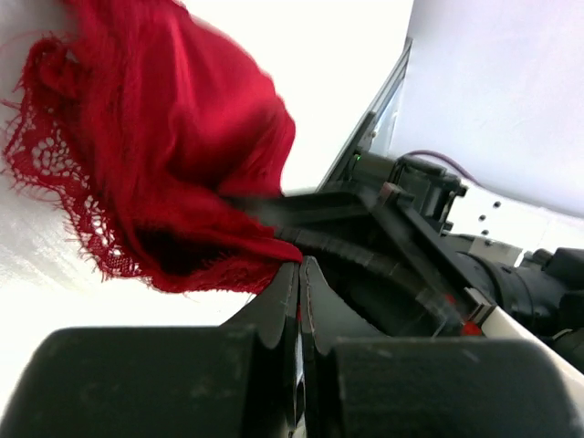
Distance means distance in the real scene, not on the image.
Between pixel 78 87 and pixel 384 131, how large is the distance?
654 millimetres

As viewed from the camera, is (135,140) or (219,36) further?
(219,36)

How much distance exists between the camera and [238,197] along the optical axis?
17.1 centimetres

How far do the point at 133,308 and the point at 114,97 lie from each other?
11.3cm

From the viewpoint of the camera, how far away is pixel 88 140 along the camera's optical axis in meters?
0.12

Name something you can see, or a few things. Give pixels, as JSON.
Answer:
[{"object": "red lace bra", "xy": [164, 137]}]

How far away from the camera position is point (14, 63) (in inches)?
3.88

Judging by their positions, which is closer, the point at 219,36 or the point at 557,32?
the point at 219,36

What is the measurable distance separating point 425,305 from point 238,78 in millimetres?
124

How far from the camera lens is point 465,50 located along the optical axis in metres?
0.62

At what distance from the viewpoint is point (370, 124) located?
532 millimetres

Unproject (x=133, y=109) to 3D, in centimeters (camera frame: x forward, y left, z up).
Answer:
(12.5, 5.8, 3.9)

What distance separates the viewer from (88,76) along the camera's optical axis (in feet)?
0.38

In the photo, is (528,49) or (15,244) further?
(528,49)

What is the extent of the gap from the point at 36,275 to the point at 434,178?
1.359 ft

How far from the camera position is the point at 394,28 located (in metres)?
0.50

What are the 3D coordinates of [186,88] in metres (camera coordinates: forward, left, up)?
(0.136, 0.042, 0.050)

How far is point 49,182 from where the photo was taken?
4.68 inches
